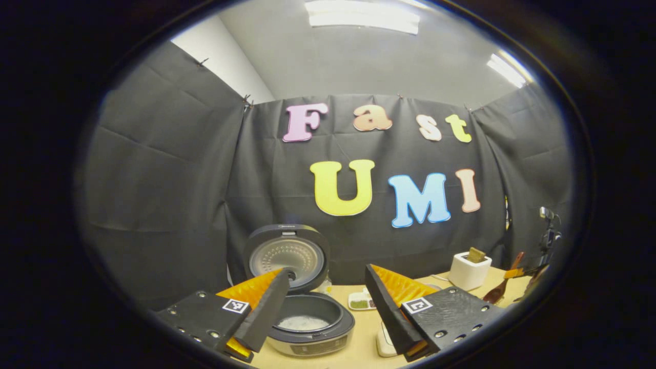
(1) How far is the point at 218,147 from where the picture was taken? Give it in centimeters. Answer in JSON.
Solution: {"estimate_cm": 85.4}
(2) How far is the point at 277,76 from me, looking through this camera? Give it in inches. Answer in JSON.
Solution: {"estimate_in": 83.1}
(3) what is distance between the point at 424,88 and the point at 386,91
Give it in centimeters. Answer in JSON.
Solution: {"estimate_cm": 65.3}
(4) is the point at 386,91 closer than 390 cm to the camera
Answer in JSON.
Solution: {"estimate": true}
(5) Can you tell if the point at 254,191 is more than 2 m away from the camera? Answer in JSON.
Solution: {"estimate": false}
